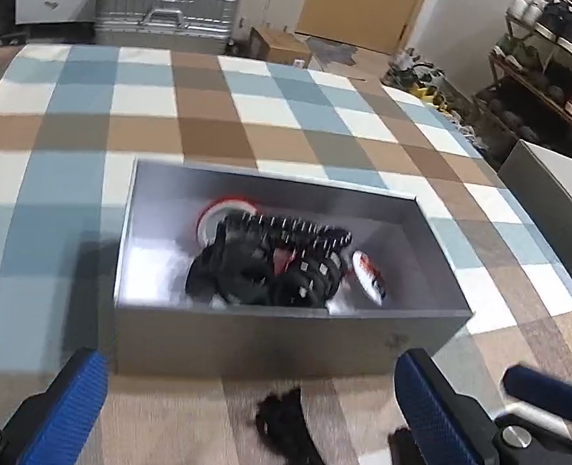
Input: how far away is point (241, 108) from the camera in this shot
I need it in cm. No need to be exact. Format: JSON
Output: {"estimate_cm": 42}
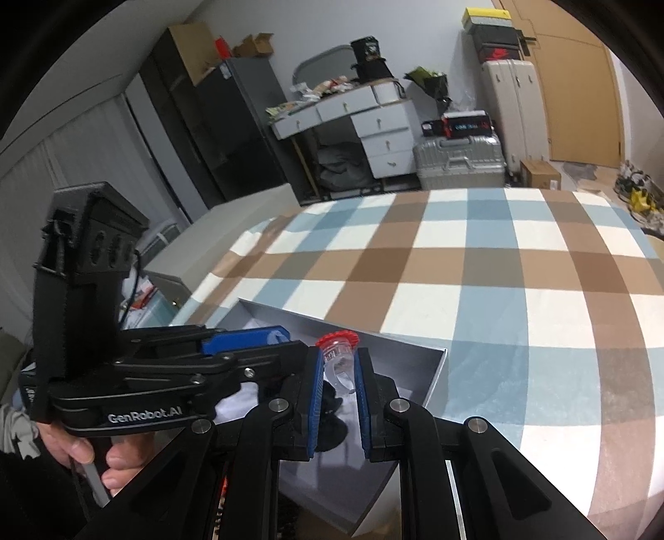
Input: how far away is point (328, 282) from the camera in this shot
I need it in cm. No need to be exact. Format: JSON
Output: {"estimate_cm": 30}
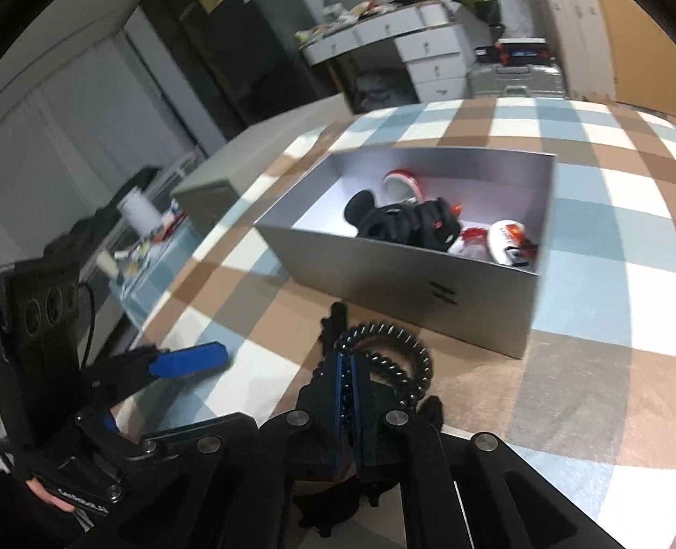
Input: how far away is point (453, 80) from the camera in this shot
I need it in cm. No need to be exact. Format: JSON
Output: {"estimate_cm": 123}
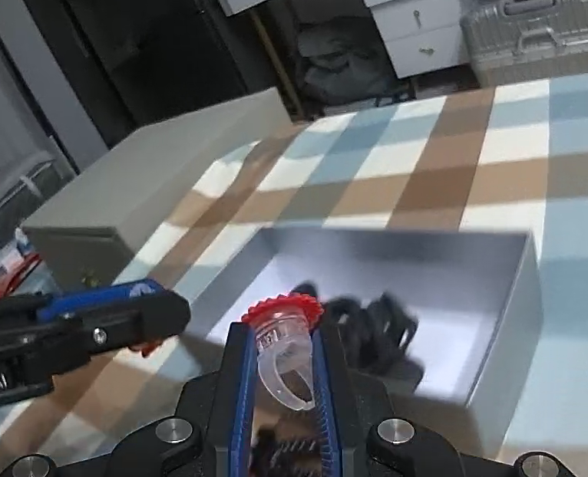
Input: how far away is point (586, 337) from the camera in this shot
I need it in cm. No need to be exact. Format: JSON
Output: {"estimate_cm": 21}
